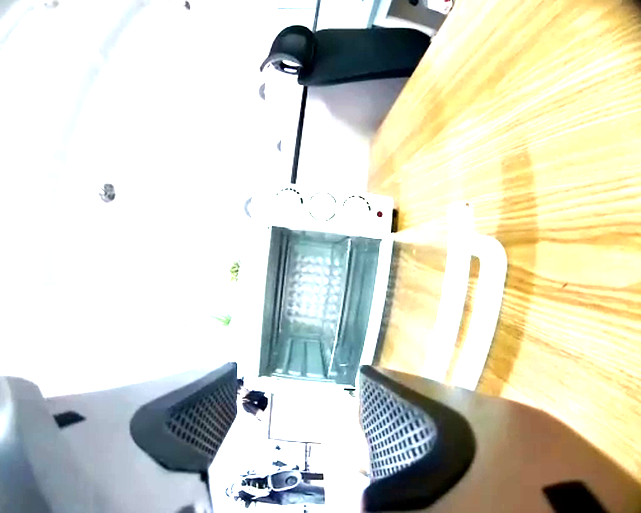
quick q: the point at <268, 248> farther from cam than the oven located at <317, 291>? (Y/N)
N.
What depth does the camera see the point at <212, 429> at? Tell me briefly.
5.5 centimeters from the camera.
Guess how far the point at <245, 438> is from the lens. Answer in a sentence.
The camera is 393.7 centimeters from the point at <245, 438>.
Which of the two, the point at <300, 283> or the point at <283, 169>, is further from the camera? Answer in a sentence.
The point at <283, 169> is more distant.
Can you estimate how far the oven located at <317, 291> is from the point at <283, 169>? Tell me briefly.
Close to 659.3 centimeters.
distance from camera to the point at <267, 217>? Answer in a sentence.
I'd estimate 33.5 centimeters.
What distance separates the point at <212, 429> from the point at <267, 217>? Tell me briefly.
About 31.9 centimeters, straight-line.
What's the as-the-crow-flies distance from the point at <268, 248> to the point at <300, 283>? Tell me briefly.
25.2 centimeters
